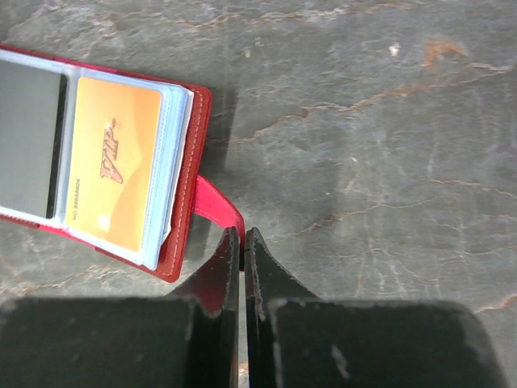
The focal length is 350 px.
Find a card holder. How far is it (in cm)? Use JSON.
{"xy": [199, 198], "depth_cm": 17.9}
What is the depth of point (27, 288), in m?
0.229
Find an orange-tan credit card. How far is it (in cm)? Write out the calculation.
Position in the image: (116, 107)
Endpoints: (99, 238), (120, 84)
Size in the image = √((120 - 99)² + (238 - 84)²) = 155 px
True size ≈ 8.4 cm
Distance from the camera = focal length · true size / size in the image = 350 · 8.4 / 155 = 19.0 cm
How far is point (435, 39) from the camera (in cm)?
16.6
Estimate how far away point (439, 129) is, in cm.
17.3
